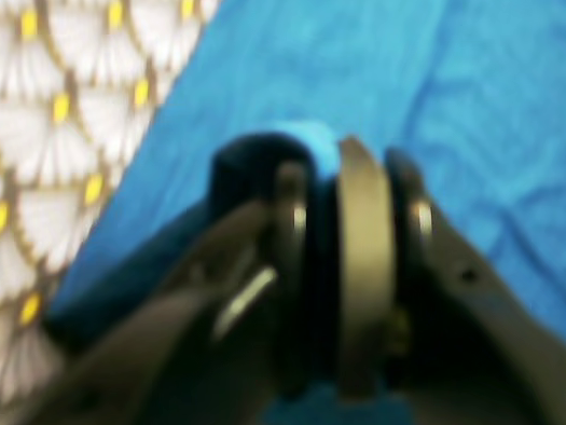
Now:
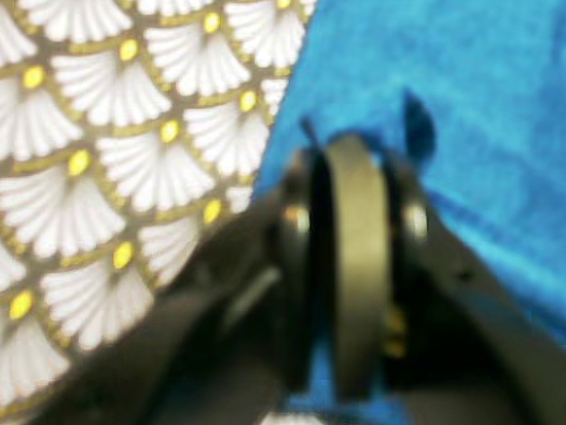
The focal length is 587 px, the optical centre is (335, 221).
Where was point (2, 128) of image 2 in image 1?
out of view
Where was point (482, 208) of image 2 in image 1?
hidden
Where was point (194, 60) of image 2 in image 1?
[94, 43]
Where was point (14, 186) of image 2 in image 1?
out of view
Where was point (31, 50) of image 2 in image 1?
out of view
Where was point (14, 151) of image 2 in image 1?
out of view
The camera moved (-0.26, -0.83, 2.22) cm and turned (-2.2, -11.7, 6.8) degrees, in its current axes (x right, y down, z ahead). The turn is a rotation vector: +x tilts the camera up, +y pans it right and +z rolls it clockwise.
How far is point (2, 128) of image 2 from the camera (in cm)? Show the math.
In image 1: out of view, so can't triangulate
Depth ≈ 15.8 cm
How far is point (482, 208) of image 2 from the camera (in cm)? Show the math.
In image 1: hidden, so can't triangulate
Depth ≈ 21.3 cm
